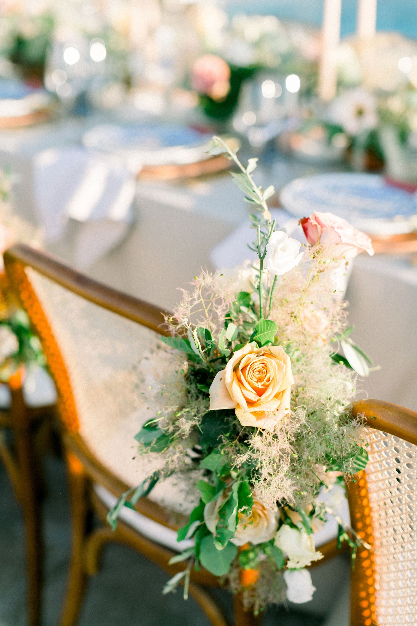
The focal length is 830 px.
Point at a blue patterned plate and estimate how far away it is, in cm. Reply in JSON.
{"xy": [149, 143], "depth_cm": 170.5}
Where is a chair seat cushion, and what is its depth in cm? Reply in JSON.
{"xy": [179, 546], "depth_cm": 122.6}
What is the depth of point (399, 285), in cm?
123.1
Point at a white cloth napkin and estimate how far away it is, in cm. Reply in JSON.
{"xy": [83, 198], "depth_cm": 154.5}
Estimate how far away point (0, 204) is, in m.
1.454
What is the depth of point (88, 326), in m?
1.149
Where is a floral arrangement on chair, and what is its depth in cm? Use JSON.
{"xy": [261, 404], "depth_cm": 90.7}
